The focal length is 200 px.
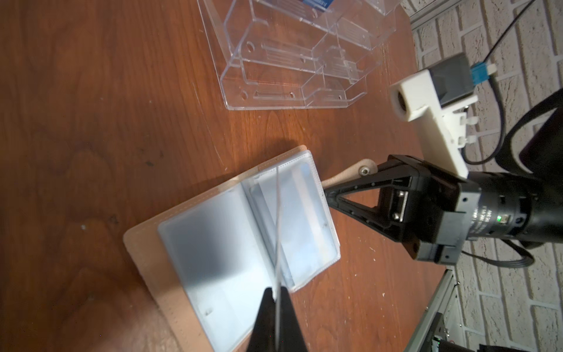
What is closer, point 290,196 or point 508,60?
point 290,196

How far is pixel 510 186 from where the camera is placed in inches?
6.75

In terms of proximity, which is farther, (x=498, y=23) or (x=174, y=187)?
(x=498, y=23)

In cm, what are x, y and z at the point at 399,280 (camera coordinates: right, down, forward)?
(22.1, 16.7, 35.4)

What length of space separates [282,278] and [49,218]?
14.3 centimetres

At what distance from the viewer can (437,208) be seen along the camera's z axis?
0.160 metres

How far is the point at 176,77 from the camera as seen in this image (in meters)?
0.134

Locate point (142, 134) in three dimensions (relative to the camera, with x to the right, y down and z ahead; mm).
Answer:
(-81, -26, 119)

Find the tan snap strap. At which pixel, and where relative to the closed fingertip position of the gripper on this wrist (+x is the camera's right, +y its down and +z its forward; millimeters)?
(364, 169), offset (88, -62, 105)

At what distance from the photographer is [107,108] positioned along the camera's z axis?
0.109m

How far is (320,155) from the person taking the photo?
0.752 ft

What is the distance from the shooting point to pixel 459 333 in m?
0.593

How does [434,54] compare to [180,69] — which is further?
[434,54]

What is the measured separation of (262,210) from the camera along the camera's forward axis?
0.502 feet

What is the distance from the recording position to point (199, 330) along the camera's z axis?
12.7cm

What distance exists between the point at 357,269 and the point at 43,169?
29.8 cm

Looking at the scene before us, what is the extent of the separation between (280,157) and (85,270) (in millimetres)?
146

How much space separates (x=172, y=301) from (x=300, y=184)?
11.6 cm
